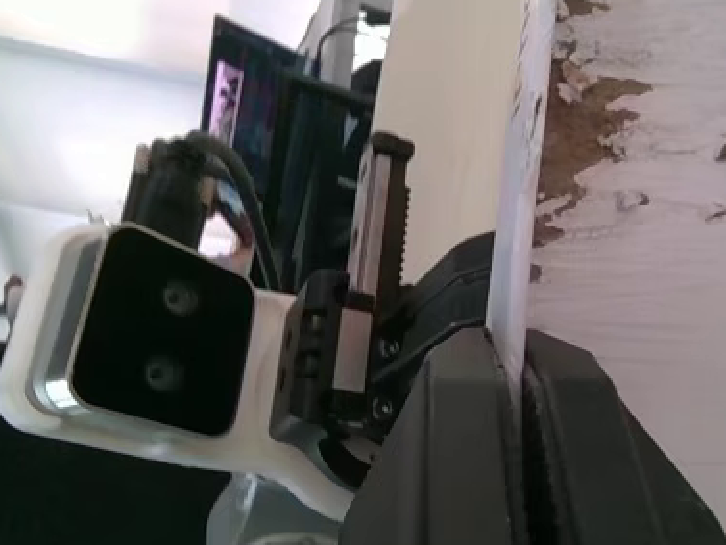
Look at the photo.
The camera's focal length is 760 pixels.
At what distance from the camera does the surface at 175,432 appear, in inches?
6.7 in.
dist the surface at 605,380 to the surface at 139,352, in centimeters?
They're about 11.6 cm apart.
